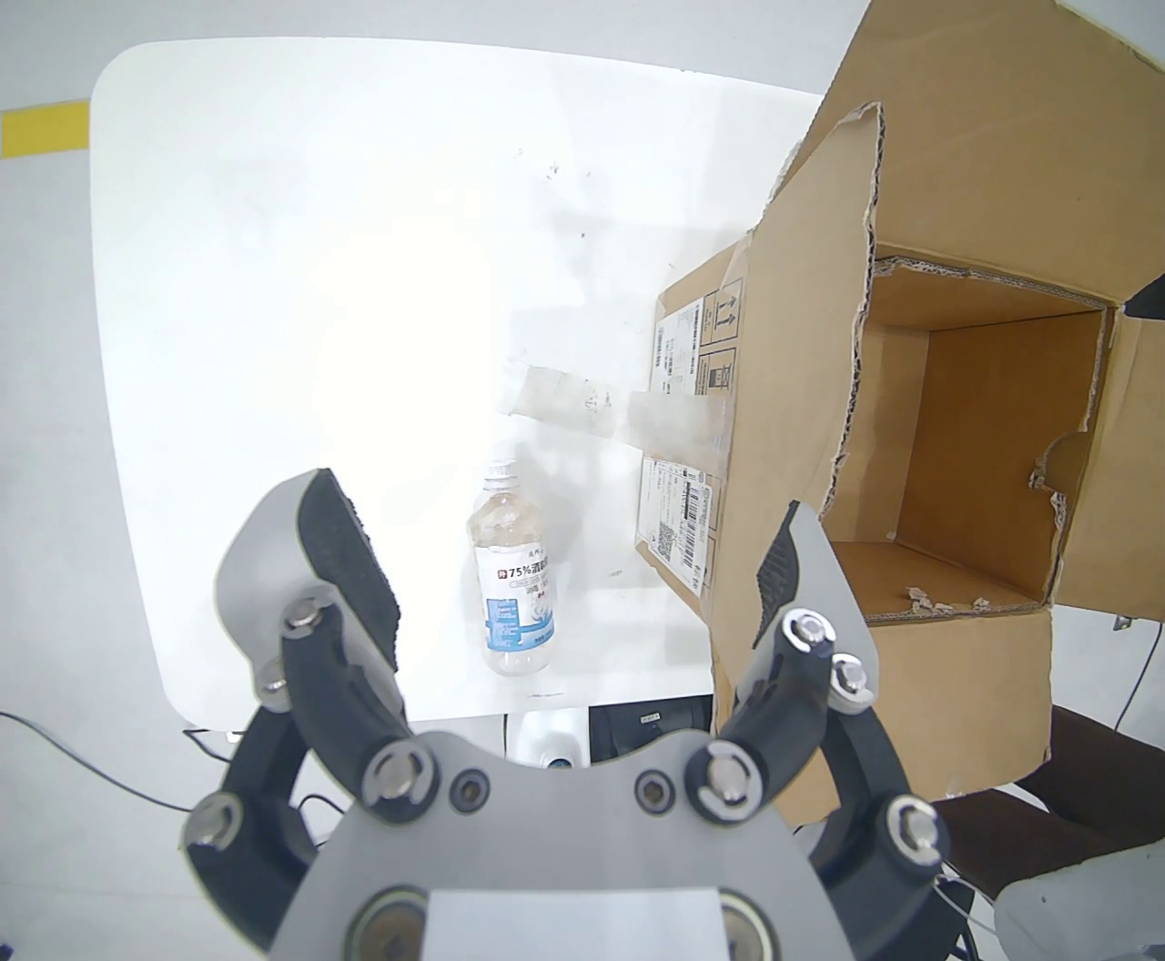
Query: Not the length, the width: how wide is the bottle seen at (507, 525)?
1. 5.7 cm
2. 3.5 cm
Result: 1. 5.7 cm
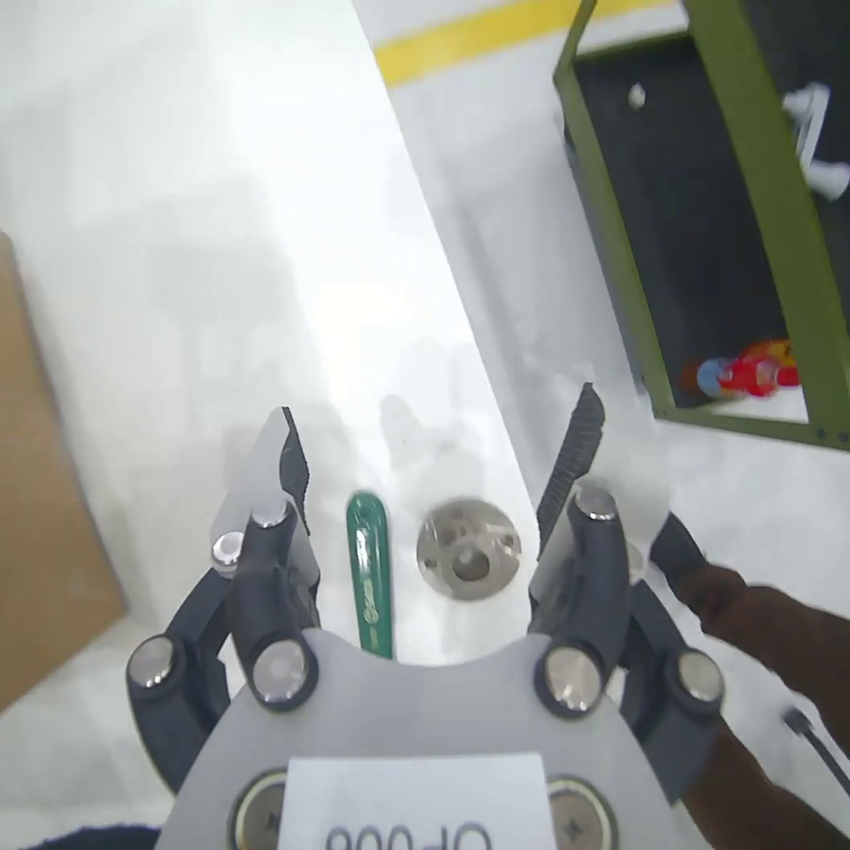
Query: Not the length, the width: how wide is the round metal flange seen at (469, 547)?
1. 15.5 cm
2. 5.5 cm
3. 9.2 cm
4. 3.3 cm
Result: 2. 5.5 cm
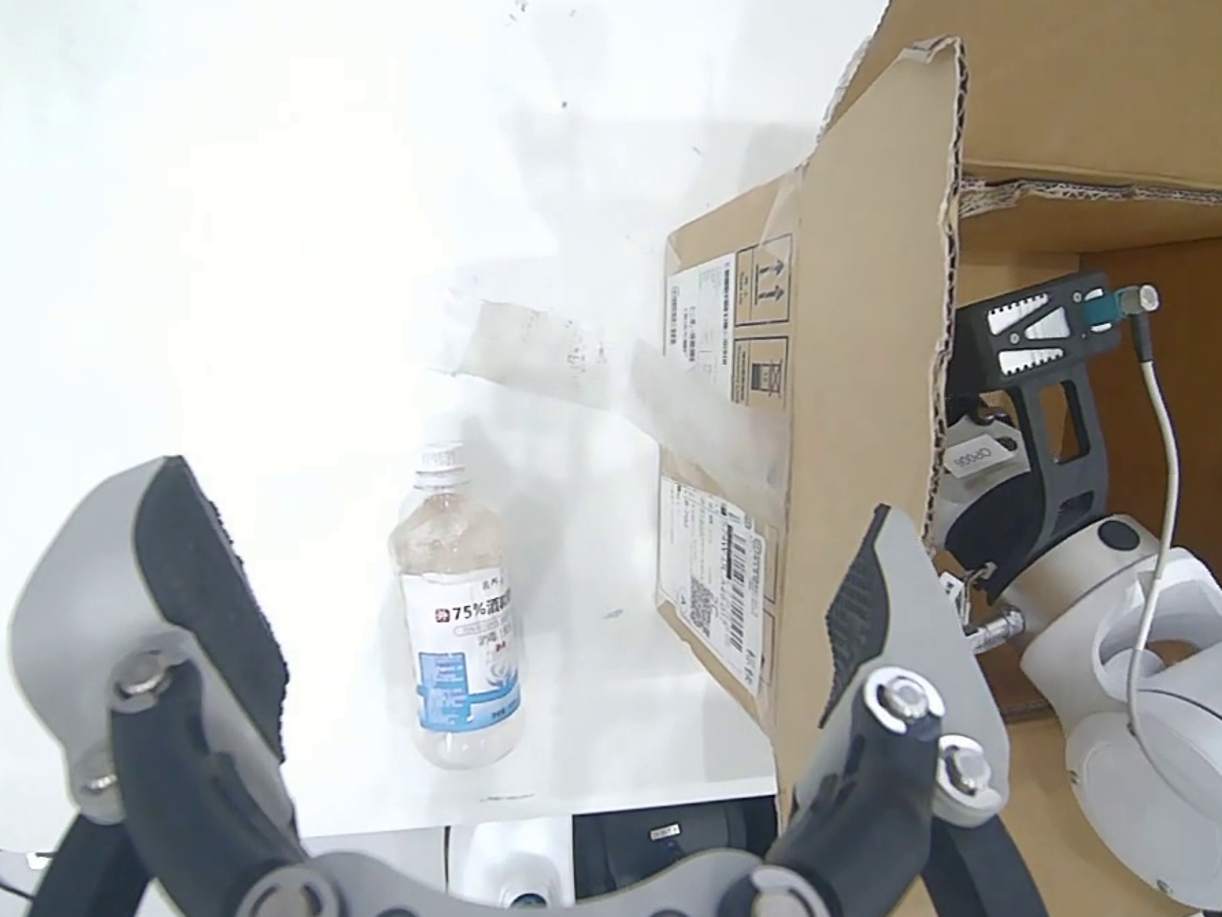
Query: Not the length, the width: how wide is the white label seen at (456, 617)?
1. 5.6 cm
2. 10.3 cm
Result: 1. 5.6 cm
